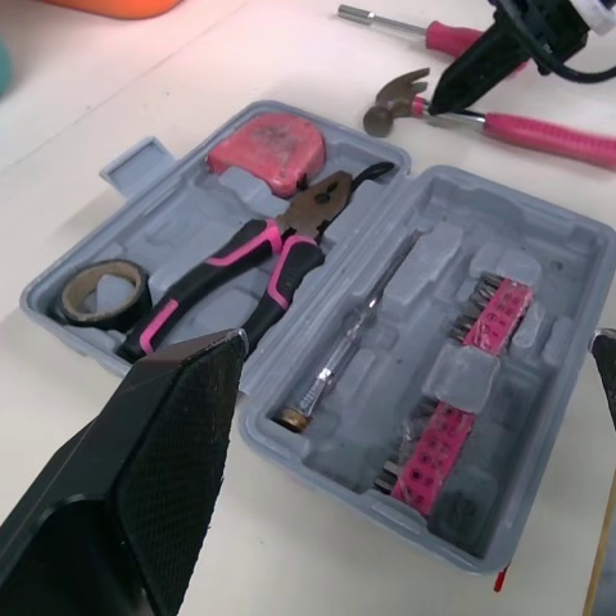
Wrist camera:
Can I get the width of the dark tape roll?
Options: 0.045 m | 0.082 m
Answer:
0.045 m
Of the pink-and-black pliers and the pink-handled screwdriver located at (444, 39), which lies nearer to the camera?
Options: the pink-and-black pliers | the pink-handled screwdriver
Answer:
the pink-and-black pliers
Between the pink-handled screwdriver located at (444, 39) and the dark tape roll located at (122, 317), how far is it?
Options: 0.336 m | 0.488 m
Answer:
0.336 m
